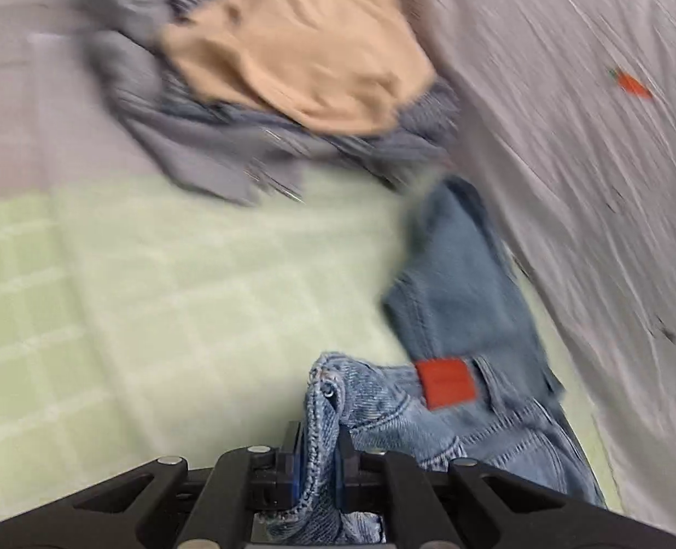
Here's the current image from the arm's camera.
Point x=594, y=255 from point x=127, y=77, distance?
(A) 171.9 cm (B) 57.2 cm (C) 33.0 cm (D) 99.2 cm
(B) 57.2 cm
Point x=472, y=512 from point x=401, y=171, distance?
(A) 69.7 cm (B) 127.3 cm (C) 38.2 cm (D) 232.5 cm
(C) 38.2 cm
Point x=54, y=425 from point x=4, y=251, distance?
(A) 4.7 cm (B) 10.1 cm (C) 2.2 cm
(B) 10.1 cm
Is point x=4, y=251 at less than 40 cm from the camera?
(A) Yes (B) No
(A) Yes
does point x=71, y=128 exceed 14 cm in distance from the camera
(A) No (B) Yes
(B) Yes
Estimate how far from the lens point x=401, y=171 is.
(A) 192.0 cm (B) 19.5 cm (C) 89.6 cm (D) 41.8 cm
(D) 41.8 cm
